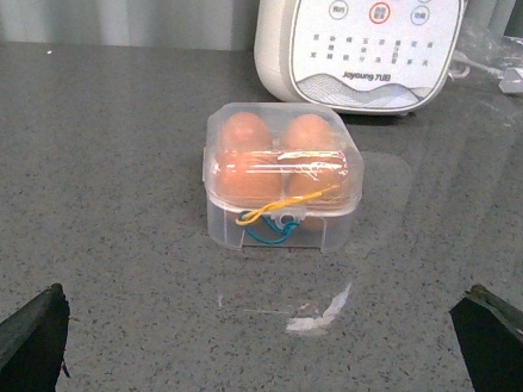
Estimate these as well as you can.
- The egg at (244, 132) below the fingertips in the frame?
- no
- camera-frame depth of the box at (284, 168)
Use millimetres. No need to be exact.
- 287 mm
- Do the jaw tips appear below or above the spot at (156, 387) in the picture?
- above
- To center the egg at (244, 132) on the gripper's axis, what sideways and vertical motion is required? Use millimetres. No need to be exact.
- 9 mm right / 51 mm down
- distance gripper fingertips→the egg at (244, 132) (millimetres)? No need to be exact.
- 232 mm
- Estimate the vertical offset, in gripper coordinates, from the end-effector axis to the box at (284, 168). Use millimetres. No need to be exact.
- 56 mm down
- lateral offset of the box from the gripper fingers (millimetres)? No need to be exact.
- 31 mm right
